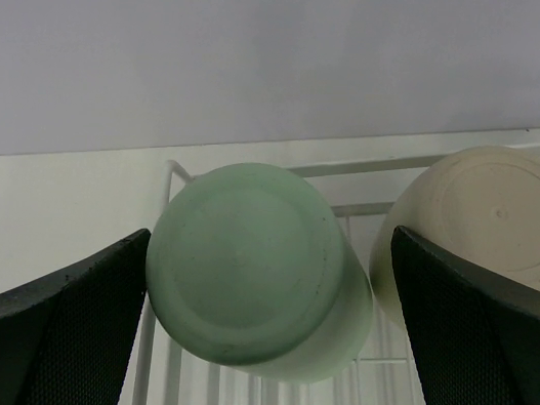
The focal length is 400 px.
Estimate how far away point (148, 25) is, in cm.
21.6
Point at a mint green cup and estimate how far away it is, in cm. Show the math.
Pixel: (259, 287)
Endpoints: (236, 367), (291, 173)
Span in the image = √((291 − 236)² + (367 − 173)²) = 202 px
Actual span ≈ 5.7 cm
Distance from the camera = focal length × actual span / span in the image = 400 × 5.7 / 202 = 11.3 cm
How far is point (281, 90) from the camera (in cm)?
26.6
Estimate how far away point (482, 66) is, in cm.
23.6
